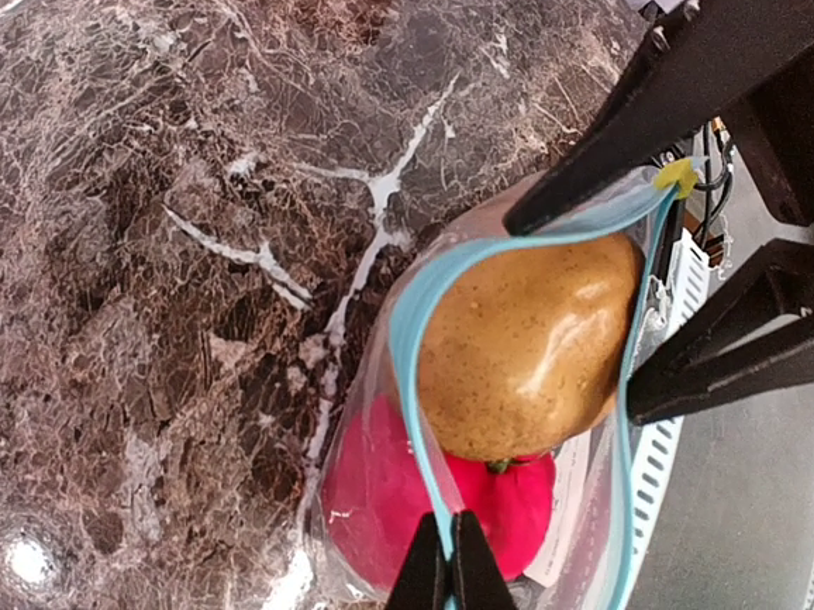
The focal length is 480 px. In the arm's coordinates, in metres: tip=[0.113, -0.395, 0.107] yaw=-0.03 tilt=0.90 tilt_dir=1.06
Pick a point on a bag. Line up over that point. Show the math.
Bag: at (348, 498)
Spot straight below the gripper: (387, 511)
Offset right in the image ~ -0.007 m
Offset up in the image ~ 0.003 m
Image right, in the arm's axes = (cos(yaw), sin(yaw)) = (cos(-0.03), sin(-0.03)) = (1.000, -0.030)
Image up, in the arm's axes = (-sin(yaw), cos(yaw)) = (0.030, 1.000)
Move = offset right * image right + offset up * image up = -0.007 * (1.000, -0.030) + 0.003 * (0.030, 1.000) = (-0.007, 0.003) m
Target = tip + move = (0.113, -0.395) + (-0.007, 0.003) = (0.106, -0.392) m
Length of the move = sqrt((-0.007)**2 + 0.003**2) = 0.008 m
Lined up already (within 0.02 m)? 0.008 < 0.02, so yes
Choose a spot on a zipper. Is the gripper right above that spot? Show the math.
Zipper: at (407, 343)
Spot straight below the gripper: (387, 511)
Offset right in the image ~ -0.006 m, ignoring height (the point only appears right of the landing spot because of the viewpoint)
Offset up in the image ~ 0.042 m
Image right, in the arm's axes = (cos(yaw), sin(yaw)) = (cos(-0.03), sin(-0.03)) = (1.000, -0.030)
Image up, in the arm's axes = (-sin(yaw), cos(yaw)) = (0.030, 1.000)
Move = offset right * image right + offset up * image up = -0.006 * (1.000, -0.030) + 0.042 * (0.030, 1.000) = (-0.005, 0.042) m
Target = tip + move = (0.113, -0.395) + (-0.005, 0.042) = (0.108, -0.353) m
Length of the move = sqrt((-0.005)**2 + 0.042**2) = 0.042 m
Lined up (within 0.02 m)? 0.042 >= 0.02, so no
